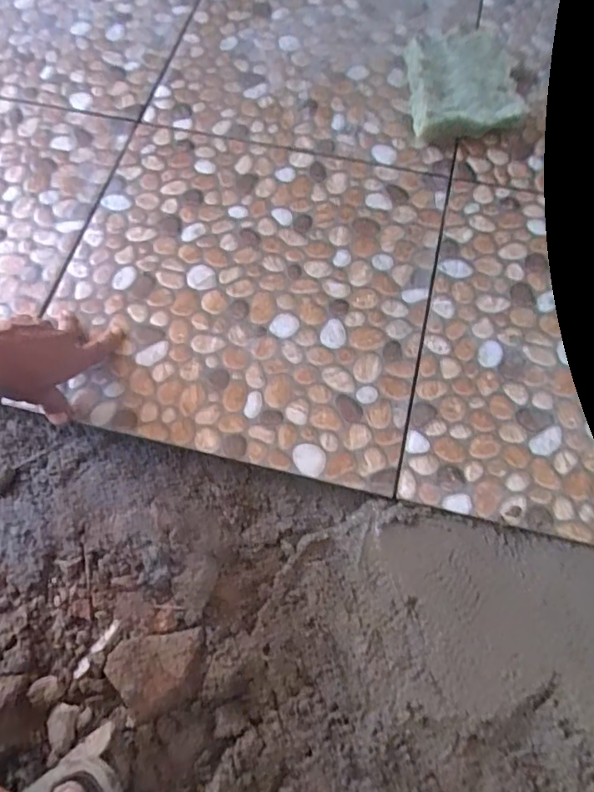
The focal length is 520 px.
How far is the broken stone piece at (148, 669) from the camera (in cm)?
46.6
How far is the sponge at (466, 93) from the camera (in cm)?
67.6
